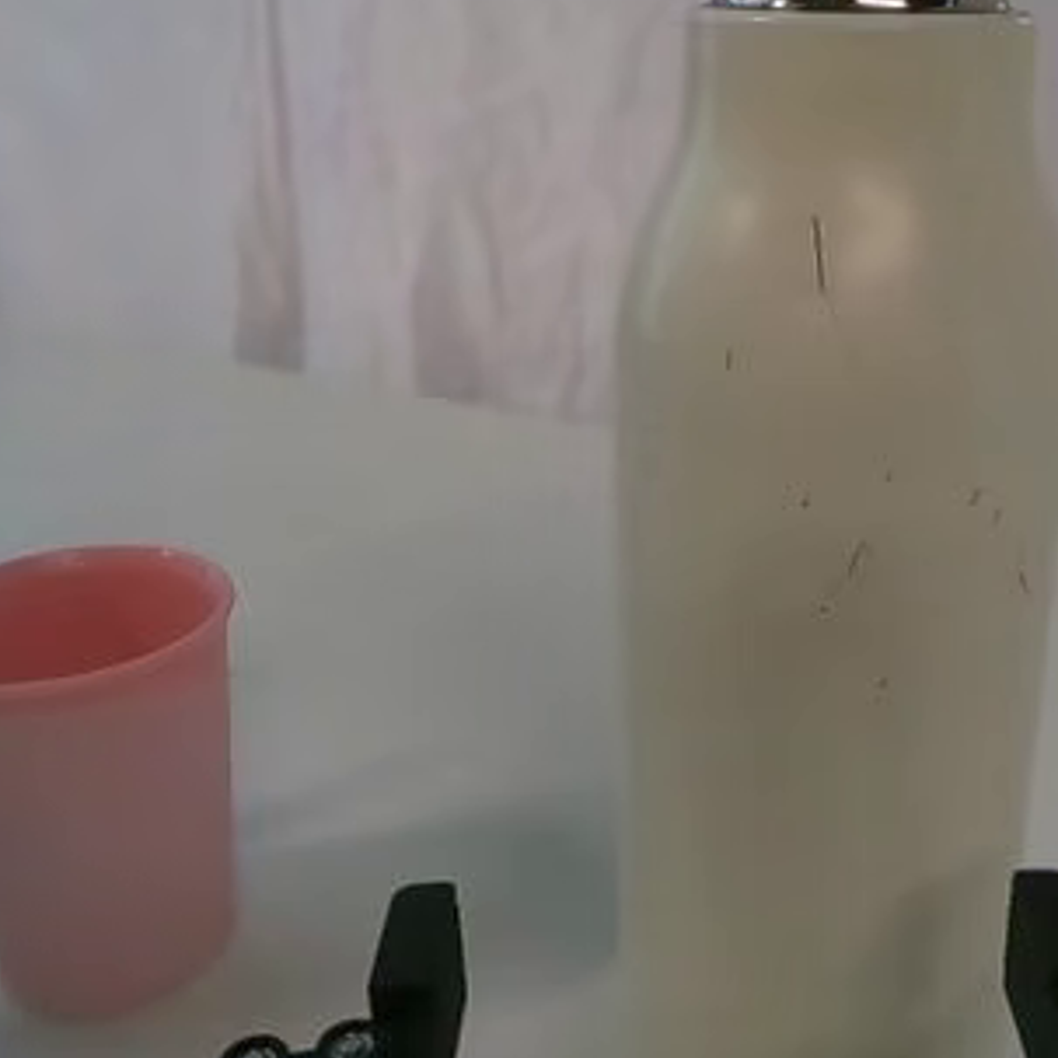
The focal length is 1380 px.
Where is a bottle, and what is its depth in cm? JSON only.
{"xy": [846, 347], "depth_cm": 17.1}
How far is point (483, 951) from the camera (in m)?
0.310
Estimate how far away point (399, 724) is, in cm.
40.4
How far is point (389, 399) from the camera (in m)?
0.710
